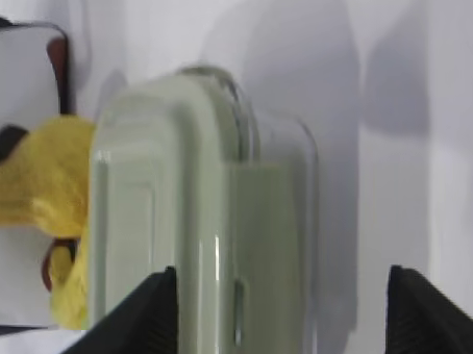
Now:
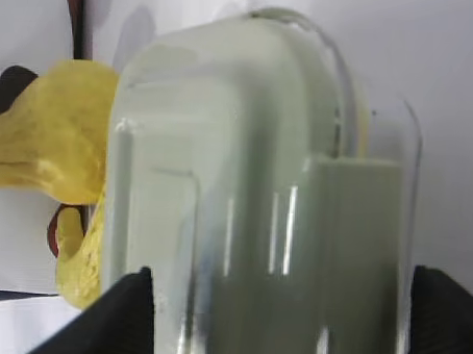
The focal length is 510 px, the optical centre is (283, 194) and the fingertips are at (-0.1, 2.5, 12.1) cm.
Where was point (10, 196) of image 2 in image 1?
[9, 234]
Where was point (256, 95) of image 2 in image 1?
[186, 125]
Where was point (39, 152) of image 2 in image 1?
[33, 192]
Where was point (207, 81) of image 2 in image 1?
[155, 118]
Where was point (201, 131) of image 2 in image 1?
[153, 154]
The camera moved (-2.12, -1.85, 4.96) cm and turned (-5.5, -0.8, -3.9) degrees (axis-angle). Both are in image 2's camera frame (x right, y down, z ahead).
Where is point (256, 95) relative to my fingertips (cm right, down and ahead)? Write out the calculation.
In image 1: (186, 125)
Lens distortion: small
Without the rotation = (186, 125) rotated by (5.5, 0.8, 3.9) degrees = (198, 68)
Parallax in x = 198 - 256 = -58 px
Pixels from centre = 198 - 283 = -85 px
Depth = (focal length · move right - pixels from centre · move ahead) / parallax = (510 · (-2.12) - (-85) · 4.96) / (-58) = (-1081.2 - (-421.6)) / (-58) = -659.6 / (-58) = 11.4 cm
Right of the camera = (x - centre x) · depth / focal length = (256 - 283) · 11.4 / 510 = -0.6 cm
Down from the camera = (y - centre y) · depth / focal length = (95 - 194) · 11.4 / 510 = -2.2 cm
From the fingertips = (right, down, depth) - fingertips = (-0.6, -2.2, 11.4) - (-0.1, 2.5, 12.1) = (-0.5, -4.7, -0.7) cm
Is that point where the fingertips would close? no
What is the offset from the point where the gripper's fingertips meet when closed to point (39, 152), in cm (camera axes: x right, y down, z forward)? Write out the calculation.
In image 1: (33, 192)
Lens distortion: small
Without the rotation = (33, 192) rotated by (5.5, 0.8, 3.9) degrees = (43, 126)
Parallax in y = 126 - 152 = -26 px
Pixels from centre = 126 - 194 = -68 px
Depth = (focal length · move down - pixels from centre · move ahead) / parallax = (510 · (-1.85) - (-68) · 4.96) / (-26) = (-943.5 - (-337.28)) / (-26) = -606.22 / (-26) = 23.3 cm
Right of the camera = (x - centre x) · depth / focal length = (39 - 283) · 23.3 / 510 = -11.1 cm
Down from the camera = (y - centre y) · depth / focal length = (152 - 194) · 23.3 / 510 = -1.9 cm
From the fingertips = (right, down, depth) - fingertips = (-11.1, -1.9, 23.3) - (-0.1, 2.5, 12.1) = (-11.0, -4.4, 11.2) cm
Is that point where the fingertips would close? no
